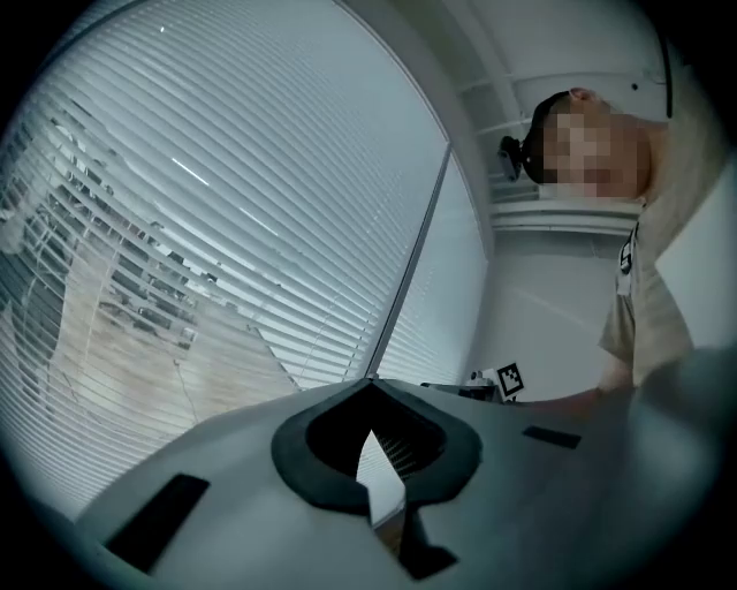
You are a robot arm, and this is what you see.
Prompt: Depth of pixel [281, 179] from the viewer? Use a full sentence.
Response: The range from the camera to pixel [281, 179] is 26.3 cm.

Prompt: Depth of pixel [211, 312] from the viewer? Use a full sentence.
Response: The range from the camera to pixel [211, 312] is 21.4 cm.

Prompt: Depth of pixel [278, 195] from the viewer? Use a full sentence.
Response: The range from the camera to pixel [278, 195] is 26.5 cm.

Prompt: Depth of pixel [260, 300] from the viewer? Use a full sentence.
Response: The range from the camera to pixel [260, 300] is 27.1 cm.

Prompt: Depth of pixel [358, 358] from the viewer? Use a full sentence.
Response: The range from the camera to pixel [358, 358] is 44.0 cm.

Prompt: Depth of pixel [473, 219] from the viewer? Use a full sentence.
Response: The range from the camera to pixel [473, 219] is 109.1 cm.

